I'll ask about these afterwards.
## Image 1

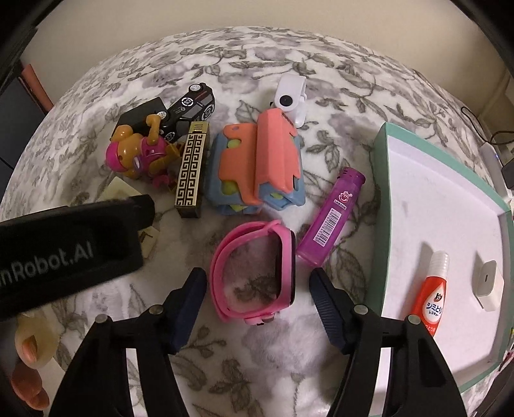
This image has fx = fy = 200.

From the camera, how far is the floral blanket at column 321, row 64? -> around 8.1 inches
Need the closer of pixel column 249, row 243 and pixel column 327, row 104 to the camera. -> pixel column 249, row 243
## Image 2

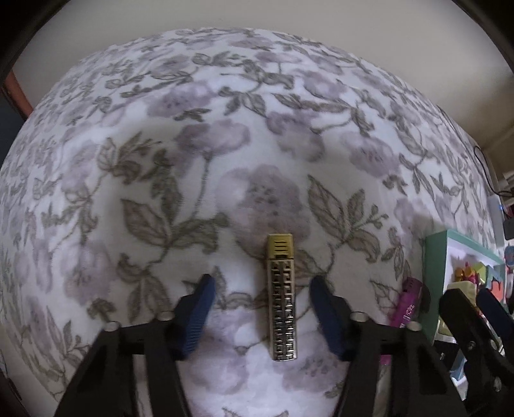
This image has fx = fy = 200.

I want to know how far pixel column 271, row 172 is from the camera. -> around 5.9 inches
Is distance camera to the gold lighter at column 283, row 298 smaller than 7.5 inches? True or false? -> true
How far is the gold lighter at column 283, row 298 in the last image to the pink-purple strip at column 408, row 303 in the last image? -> around 4.5 inches
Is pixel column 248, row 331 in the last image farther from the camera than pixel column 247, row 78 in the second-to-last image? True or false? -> false
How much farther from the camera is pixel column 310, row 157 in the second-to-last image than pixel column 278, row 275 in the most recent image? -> 1.5 inches
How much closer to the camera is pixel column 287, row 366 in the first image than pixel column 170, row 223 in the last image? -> 1.3 inches
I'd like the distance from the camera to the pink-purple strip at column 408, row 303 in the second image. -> around 4.8 inches
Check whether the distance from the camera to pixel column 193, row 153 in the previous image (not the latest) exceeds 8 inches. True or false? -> false
